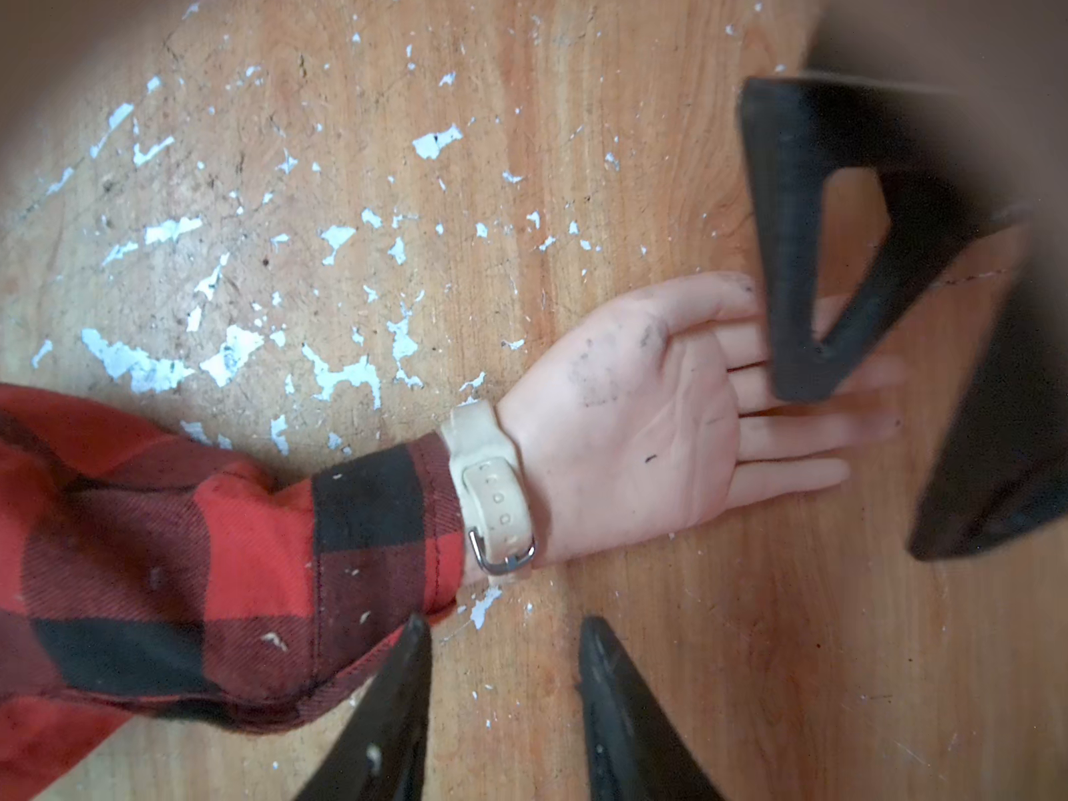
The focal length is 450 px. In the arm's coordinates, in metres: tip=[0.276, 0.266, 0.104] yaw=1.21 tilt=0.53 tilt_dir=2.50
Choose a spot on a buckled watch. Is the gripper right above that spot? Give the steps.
Buckled watch: at (494, 484)
Spot straight below the gripper: (486, 575)
Offset right in the picture ≈ 0.002 m
Offset up in the picture ≈ 0.025 m
Picture right, in the arm's axes = (cos(yaw), sin(yaw)) = (cos(1.21), sin(1.21)) = (0.353, 0.936)
Picture up, in the arm's axes = (-sin(yaw), cos(yaw)) = (-0.936, 0.353)
Move = offset right * picture right + offset up * picture up = 0.002 * (0.353, 0.936) + 0.025 * (-0.936, 0.353) = (-0.023, 0.011) m
Target = tip + move = (0.276, 0.266) + (-0.023, 0.011) = (0.253, 0.277) m
Length of the move = sqrt((-0.023)^2 + 0.011^2) = 0.025 m
Lined up (within 0.02 m)? 0.025 >= 0.02, so no
